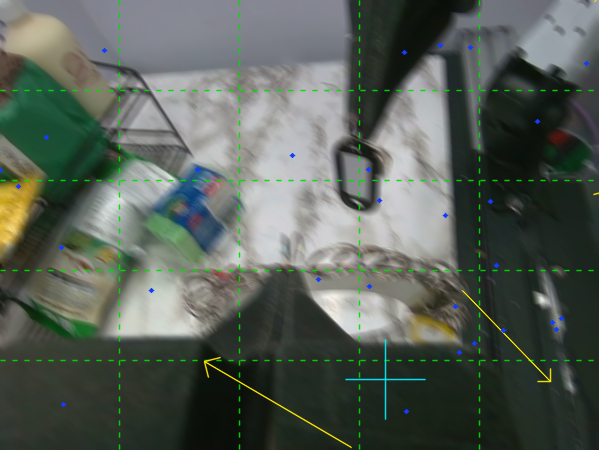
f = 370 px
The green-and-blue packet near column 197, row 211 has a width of 11.7 cm.
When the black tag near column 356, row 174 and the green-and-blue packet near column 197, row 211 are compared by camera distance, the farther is the green-and-blue packet.
